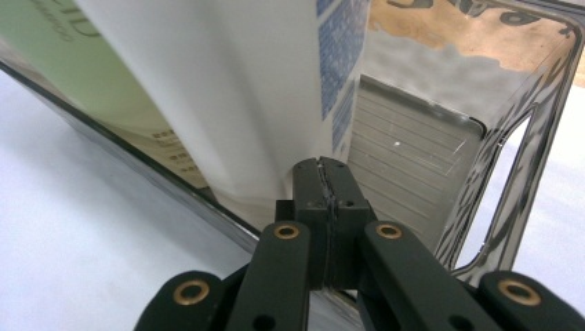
The Euclidean distance from the spot at 169,151 to the green bottle at 76,61 measures 5.4 centimeters.
The Euclidean distance from the spot at 77,184 to the spot at 175,255 measures 8.9 centimeters.
The Euclidean distance from the spot at 371,94 to the spot at 364,184 measures 7.1 centimeters.
The Euclidean distance from the spot at 76,134 to the spot at 156,243 measures 11.2 centimeters.
In camera coordinates, the green bottle at 76,61 has a depth of 9.4 centimeters.
